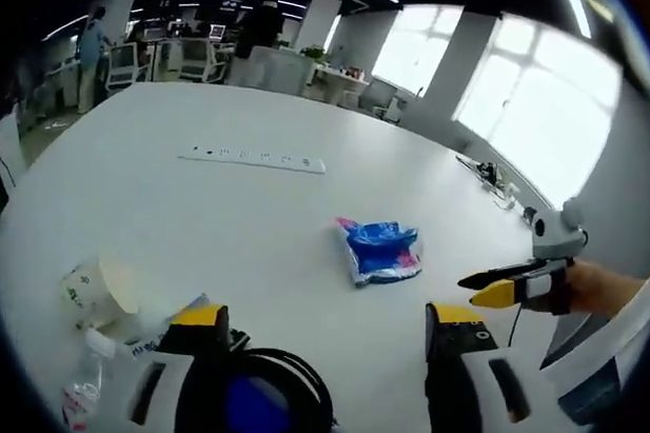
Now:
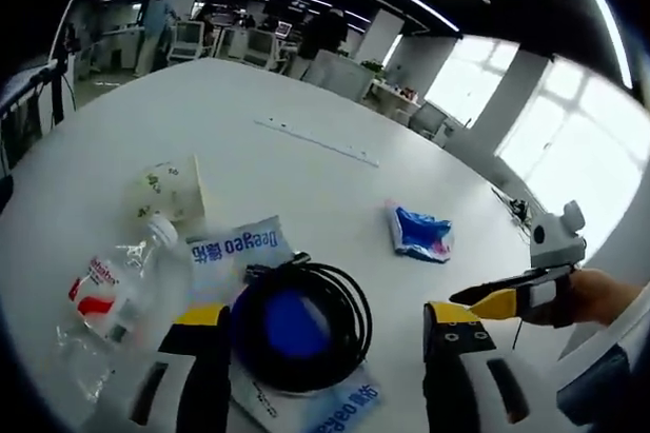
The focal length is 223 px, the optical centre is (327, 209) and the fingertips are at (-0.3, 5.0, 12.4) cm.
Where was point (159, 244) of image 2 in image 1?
[103, 359]
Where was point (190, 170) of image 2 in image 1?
[99, 276]
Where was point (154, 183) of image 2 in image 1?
[74, 298]
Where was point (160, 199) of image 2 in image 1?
[86, 312]
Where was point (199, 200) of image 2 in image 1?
[116, 305]
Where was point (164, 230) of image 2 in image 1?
[101, 345]
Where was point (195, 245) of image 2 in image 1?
[134, 348]
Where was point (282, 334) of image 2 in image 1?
[241, 418]
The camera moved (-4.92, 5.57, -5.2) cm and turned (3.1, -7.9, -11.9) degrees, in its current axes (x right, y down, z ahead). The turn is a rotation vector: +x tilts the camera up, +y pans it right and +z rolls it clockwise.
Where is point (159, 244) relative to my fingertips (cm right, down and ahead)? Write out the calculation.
In image 1: (103, 359)
Lens distortion: too large to triangulate
Depth by eye: about 14.1 cm
Right of the camera: about -13.6 cm
Down from the camera: about 2.9 cm
Offset = (right, down, depth) - fingertips = (-13.6, 2.9, 14.1) - (-0.3, 5.0, 12.4) = (-13.3, -2.1, 1.7) cm
Between the fingers? no
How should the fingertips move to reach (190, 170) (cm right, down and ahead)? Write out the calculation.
In image 1: (99, 276)
Lens distortion: too large to triangulate
Depth by eye: about 16.9 cm
Right of the camera: about -12.3 cm
Down from the camera: about -3.5 cm
Offset = (right, down, depth) - fingertips = (-12.3, -3.5, 16.9) - (-0.3, 5.0, 12.4) = (-12.0, -8.5, 4.5) cm
Between the fingers? no
